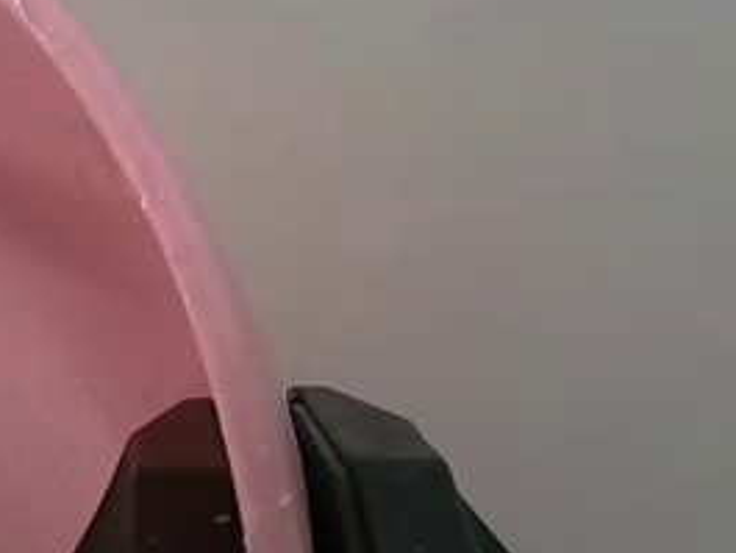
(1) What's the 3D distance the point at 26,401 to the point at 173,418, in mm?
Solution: 42 mm
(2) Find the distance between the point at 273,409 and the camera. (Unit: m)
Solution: 0.070 m
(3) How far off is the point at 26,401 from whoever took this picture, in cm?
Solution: 11.3 cm
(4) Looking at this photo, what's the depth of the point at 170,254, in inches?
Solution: 2.7 in
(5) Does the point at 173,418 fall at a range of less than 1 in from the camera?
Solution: No
